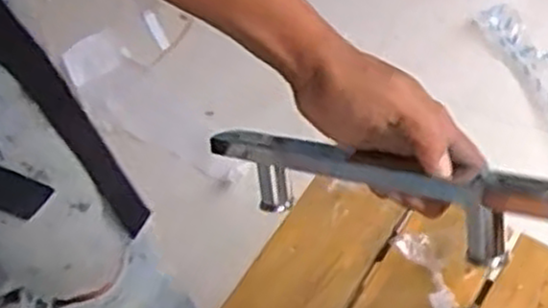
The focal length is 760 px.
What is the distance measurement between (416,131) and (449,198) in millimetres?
51

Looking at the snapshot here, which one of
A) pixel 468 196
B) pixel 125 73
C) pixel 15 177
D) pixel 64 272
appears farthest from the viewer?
pixel 125 73

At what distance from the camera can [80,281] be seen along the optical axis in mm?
685

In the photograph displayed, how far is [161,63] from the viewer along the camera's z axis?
1440mm

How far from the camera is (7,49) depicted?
58.2cm

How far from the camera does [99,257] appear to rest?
0.69 metres

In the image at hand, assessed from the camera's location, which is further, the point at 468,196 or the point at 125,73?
the point at 125,73

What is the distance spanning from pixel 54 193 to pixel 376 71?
0.997ft

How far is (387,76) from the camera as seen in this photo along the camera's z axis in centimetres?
45.4

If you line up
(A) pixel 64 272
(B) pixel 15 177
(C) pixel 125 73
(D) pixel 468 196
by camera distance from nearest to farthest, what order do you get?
(D) pixel 468 196, (B) pixel 15 177, (A) pixel 64 272, (C) pixel 125 73

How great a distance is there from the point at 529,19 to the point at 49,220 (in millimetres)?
959

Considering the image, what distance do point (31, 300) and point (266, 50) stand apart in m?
0.36

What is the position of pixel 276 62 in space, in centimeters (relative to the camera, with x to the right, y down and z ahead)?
(0.3, -5.9, 50.2)

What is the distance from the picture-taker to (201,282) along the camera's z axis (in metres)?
1.23

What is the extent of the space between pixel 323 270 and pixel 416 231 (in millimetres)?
93

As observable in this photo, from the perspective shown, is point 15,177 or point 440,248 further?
point 440,248

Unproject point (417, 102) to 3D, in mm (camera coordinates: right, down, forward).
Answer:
(87, -31, 450)

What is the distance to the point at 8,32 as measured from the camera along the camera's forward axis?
581mm

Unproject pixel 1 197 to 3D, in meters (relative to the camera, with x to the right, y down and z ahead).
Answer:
(-0.202, 0.033, 0.609)

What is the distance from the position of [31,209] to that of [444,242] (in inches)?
13.74

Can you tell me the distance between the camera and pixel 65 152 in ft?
2.06

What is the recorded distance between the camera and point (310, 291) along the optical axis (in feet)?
2.29

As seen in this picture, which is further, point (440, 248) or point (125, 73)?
point (125, 73)
